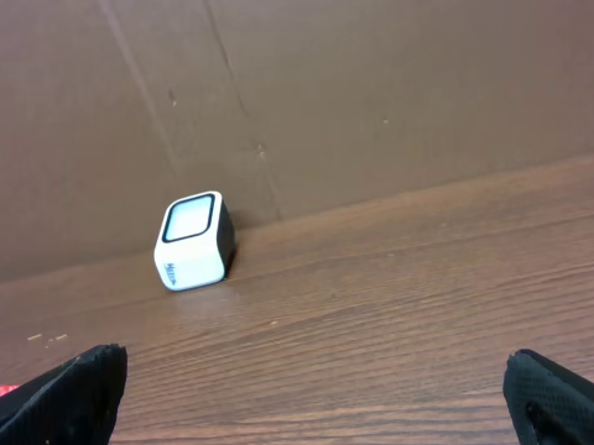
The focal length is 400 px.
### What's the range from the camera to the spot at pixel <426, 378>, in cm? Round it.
Somewhere near 31 cm.

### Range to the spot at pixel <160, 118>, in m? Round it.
It's about 0.63 m away.

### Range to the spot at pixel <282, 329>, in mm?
Estimated at 417 mm.

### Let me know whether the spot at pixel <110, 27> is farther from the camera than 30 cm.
Yep.

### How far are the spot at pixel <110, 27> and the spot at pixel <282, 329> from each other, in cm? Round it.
Around 49 cm.

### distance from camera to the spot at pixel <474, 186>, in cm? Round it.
The camera is 57 cm from the spot at pixel <474, 186>.

